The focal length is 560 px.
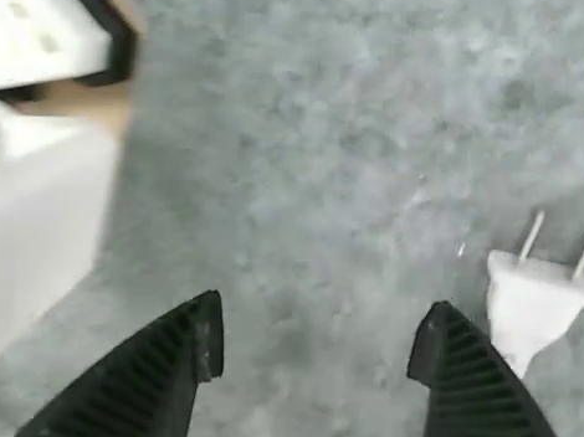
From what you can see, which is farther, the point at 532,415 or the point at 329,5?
the point at 329,5

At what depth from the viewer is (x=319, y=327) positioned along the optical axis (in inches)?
6.66

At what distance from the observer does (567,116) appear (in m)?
0.14

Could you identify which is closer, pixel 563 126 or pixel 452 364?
pixel 452 364

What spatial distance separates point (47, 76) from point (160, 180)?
0.04 metres

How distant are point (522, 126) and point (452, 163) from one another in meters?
0.02

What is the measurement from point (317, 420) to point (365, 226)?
0.07 meters

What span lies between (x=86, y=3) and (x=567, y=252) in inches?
5.39

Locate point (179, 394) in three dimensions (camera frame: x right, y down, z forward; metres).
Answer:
(-0.021, 0.033, 0.104)

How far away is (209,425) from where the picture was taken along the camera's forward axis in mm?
192

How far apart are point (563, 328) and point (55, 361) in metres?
0.16

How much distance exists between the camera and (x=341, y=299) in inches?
6.47

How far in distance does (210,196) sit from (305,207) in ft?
0.09

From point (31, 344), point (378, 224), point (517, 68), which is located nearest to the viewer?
point (517, 68)

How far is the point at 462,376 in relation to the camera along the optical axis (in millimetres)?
103

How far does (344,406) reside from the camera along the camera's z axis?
0.584 ft

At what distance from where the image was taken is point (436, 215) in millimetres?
150

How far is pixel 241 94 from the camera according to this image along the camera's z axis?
147 mm

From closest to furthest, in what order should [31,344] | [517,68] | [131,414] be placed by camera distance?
[131,414] < [517,68] < [31,344]

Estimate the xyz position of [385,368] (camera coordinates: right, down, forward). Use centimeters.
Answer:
(2.8, 4.5, 17.0)

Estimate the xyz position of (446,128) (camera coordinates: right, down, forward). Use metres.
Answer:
(0.038, -0.022, 0.141)

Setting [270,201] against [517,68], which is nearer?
[517,68]

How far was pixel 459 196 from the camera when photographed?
14.7cm
